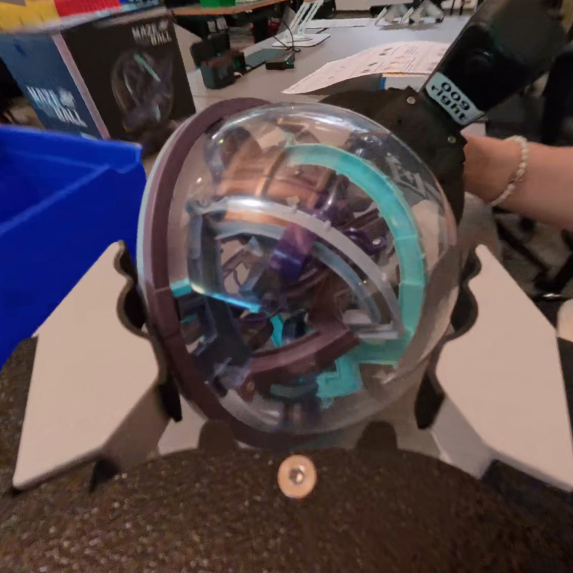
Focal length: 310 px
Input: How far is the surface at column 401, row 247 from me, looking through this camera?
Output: 123 mm
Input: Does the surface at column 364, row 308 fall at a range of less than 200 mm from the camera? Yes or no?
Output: yes
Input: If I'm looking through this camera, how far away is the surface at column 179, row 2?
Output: 3023 mm
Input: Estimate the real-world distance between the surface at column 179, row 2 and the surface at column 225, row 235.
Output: 4248 mm
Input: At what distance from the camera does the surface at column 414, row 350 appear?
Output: 132 mm
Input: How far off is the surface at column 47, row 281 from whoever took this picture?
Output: 229 mm
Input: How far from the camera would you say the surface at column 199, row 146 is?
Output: 126 mm
